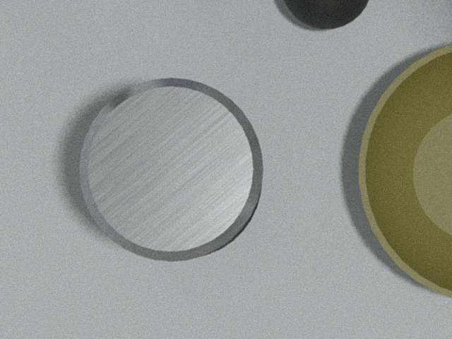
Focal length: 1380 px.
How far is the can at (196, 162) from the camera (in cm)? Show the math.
Physical size ≈ 7.4 cm
Edges: (82, 191), (260, 147)
Size in the image = √((260 - 82)² + (191 - 147)²) = 183 px
Distance from the camera = focal length × physical size / size in the image = 1380 × 7.4 / 183 = 55.8 cm
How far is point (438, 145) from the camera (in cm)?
65.5
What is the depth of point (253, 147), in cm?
55.2
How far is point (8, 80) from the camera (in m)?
0.67
